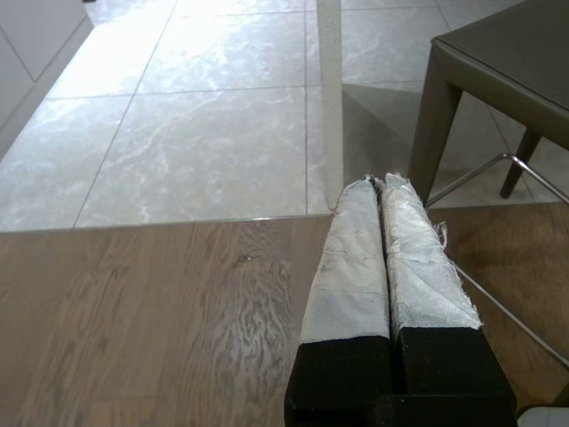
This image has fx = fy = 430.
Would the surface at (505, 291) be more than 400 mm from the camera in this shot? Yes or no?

yes

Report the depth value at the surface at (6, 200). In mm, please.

I'd estimate 1300 mm.

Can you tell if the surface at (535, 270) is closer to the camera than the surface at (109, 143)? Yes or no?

yes

